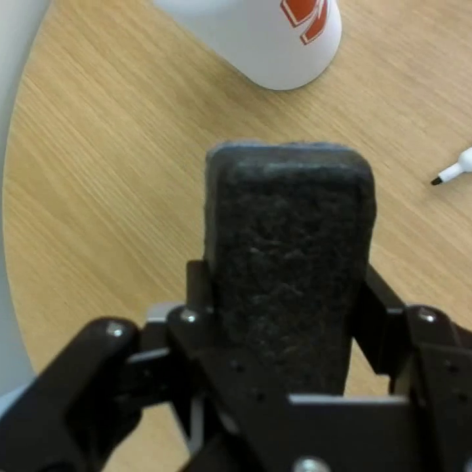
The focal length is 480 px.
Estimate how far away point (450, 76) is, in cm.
36.8
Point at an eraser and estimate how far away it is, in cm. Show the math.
Position in the image: (289, 223)
Opposite edges: (207, 265), (367, 269)
Apparent size = √((367 - 207)² + (269 - 265)²) = 160 px
Actual size ≈ 4.8 cm
Depth = focal length × actual size / apparent size = 480 × 4.8 / 160 = 14.4 cm
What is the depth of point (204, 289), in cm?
14.1
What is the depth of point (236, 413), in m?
0.083
